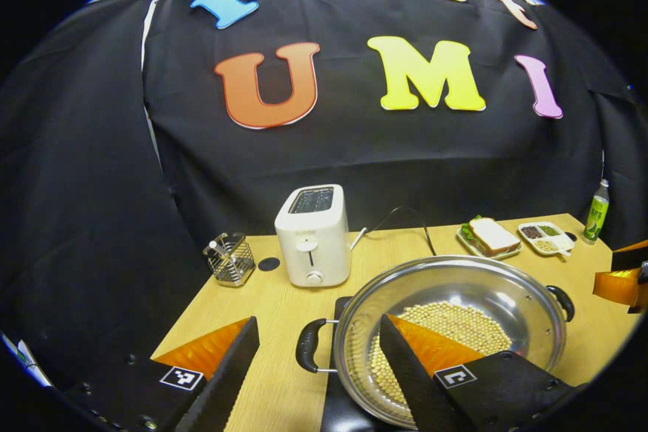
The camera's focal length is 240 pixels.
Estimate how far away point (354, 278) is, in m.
0.449
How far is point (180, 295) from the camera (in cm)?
63.9
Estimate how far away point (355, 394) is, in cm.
13.7
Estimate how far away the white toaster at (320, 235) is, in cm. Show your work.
Real span ~ 11.4 cm
Endpoints: (279, 241), (347, 232)
Apparent span = sqrt((347 - 279)**2 + (241 - 232)**2) = 69 px
Depth = focal length * real span / apparent span = 240 * 11.4 / 69 = 39.7 cm
